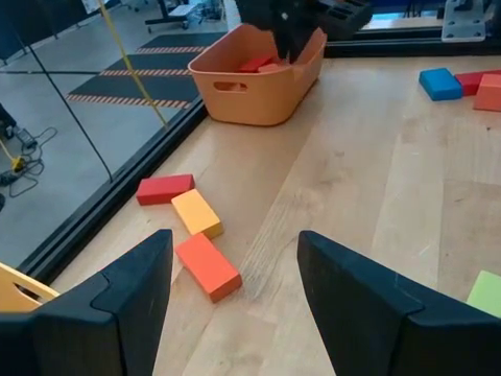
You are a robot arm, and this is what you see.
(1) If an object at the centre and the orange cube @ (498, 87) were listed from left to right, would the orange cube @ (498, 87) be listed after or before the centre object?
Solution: after
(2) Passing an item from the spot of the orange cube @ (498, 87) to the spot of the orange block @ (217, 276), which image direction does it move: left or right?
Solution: left
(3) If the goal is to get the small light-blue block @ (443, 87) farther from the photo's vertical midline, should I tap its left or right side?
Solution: left
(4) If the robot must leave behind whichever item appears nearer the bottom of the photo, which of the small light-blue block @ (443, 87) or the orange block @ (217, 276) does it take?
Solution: the small light-blue block
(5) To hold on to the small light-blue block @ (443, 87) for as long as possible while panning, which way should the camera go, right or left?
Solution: right
